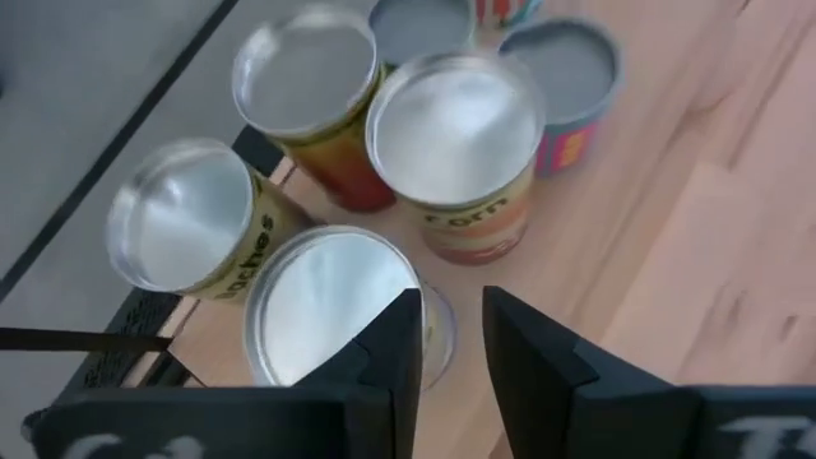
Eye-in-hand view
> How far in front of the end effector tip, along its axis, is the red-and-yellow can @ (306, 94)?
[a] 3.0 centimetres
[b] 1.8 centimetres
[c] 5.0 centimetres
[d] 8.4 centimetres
[d]
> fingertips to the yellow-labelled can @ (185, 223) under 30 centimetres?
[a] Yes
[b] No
[a]
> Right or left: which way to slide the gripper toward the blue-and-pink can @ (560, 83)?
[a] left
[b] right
[b]
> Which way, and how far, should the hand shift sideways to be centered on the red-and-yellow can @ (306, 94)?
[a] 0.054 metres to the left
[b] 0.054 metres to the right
[a]
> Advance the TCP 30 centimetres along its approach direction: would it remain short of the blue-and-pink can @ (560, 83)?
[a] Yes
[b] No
[b]
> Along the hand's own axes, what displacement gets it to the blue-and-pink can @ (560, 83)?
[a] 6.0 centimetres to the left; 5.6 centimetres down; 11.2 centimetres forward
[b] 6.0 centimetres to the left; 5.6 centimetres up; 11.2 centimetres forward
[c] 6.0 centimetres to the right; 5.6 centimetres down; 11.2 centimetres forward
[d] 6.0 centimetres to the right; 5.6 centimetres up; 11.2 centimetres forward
[d]
